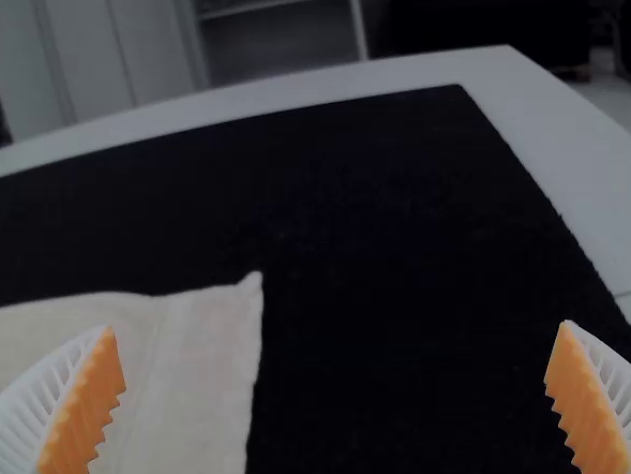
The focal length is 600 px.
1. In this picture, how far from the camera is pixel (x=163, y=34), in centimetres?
329 centimetres
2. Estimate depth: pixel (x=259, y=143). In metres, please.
0.76 metres
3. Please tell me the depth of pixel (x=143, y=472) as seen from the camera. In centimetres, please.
33 centimetres
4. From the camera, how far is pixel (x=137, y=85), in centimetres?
347 centimetres
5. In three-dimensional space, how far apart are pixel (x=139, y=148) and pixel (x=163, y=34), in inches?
109 inches
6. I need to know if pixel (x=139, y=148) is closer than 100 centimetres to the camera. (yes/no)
yes
